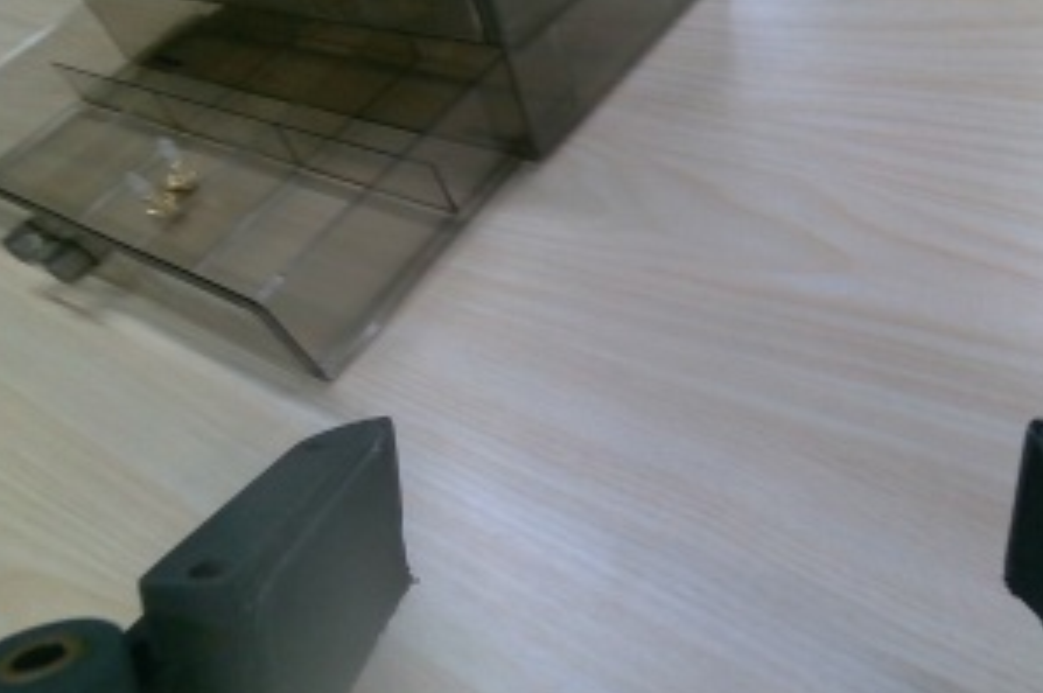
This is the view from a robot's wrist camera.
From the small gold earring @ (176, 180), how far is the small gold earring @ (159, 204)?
0.5 inches
